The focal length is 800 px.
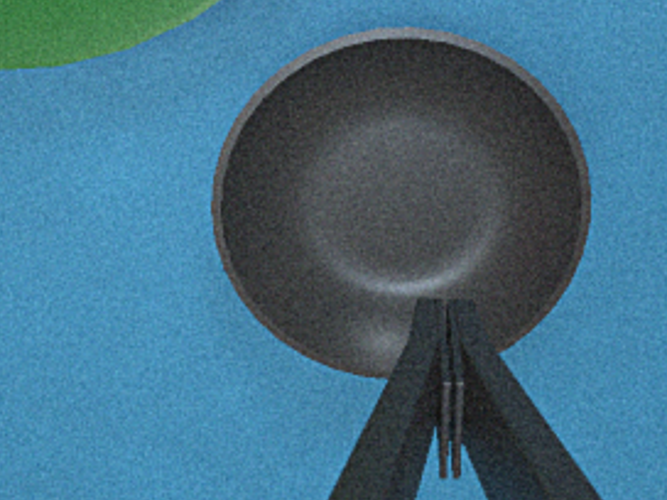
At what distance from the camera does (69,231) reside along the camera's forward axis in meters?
0.284

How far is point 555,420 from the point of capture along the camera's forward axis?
30.8 cm

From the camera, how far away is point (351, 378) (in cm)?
30.4

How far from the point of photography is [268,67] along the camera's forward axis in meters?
0.256

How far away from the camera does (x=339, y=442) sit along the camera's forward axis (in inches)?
12.46

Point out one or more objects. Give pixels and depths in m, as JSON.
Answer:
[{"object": "bowl", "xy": [398, 194], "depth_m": 0.268}]

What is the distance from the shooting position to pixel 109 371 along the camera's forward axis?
0.308 metres

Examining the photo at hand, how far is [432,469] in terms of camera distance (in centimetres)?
32.0

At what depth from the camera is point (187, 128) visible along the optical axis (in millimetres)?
266
